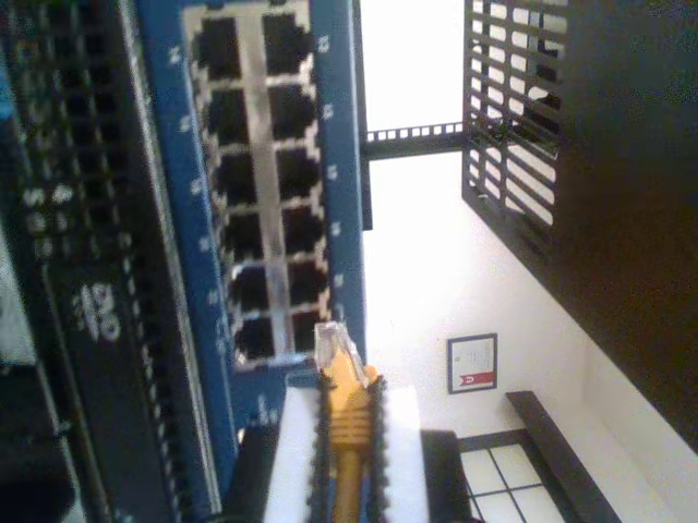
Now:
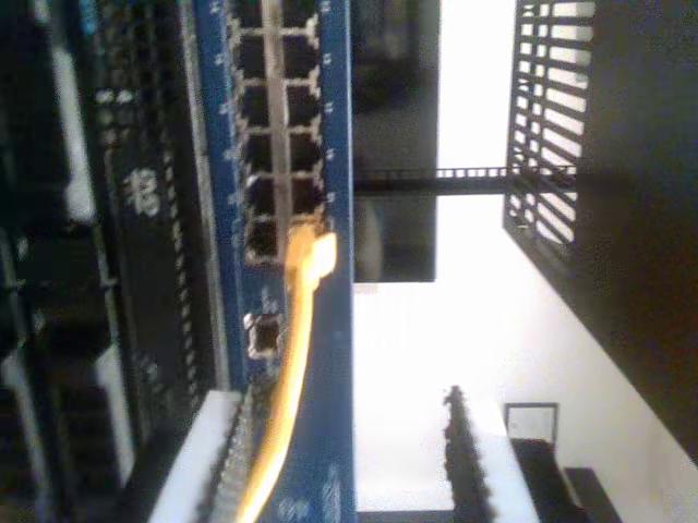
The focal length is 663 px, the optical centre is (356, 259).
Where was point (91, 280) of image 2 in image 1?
[37, 430]
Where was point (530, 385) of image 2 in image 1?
[469, 319]
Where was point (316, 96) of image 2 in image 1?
[316, 158]
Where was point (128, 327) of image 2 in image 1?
[94, 473]
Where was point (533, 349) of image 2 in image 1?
[470, 284]
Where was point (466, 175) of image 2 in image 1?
[410, 135]
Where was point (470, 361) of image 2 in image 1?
[411, 303]
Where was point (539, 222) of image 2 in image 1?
[508, 199]
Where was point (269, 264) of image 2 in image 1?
[265, 367]
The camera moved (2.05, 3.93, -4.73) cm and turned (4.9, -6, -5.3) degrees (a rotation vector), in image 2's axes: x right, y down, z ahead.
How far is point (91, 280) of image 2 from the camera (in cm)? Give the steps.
In image 1: (37, 430)
Lens distortion: small
With the camera's turn undone = (37, 430) rotated by (-4.9, 6, 5.3) degrees = (96, 456)
Shift in y = 456 - 280 = 176 px
Pixels from centre = 456 - 259 = 197 px
Depth = (focal length · move down - pixels from centre · move ahead) / shift = (663 · 3.93 - 197 · (-4.73)) / 176 = (2605.59 - (-931.81)) / 176 = 3537.4 / 176 = 20.1 cm
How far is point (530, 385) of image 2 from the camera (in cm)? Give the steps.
In image 1: (469, 319)
Lens distortion: small
With the camera's turn undone = (469, 319) rotated by (-4.9, 6, 5.3) degrees = (535, 393)
Shift in y = 393 - 385 = 8 px, too small to triangulate
Depth ≈ 380.4 cm
